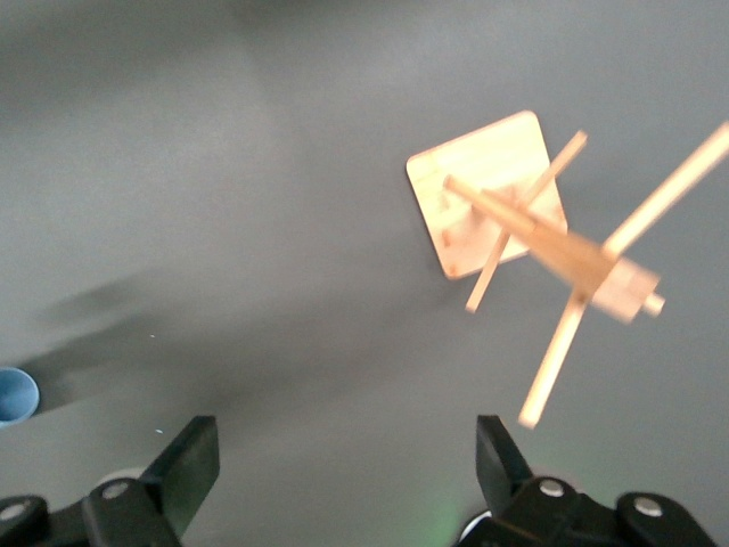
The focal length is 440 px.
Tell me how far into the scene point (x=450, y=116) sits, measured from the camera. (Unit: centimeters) ~52.5 centimeters
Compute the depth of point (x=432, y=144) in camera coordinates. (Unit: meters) ~0.534 meters
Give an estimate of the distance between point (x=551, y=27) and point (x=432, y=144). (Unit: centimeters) ~18.3 centimeters
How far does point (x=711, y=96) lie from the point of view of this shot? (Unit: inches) ~20.1 inches
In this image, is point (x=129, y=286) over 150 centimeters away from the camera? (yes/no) no
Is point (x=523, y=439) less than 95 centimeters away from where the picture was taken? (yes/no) yes
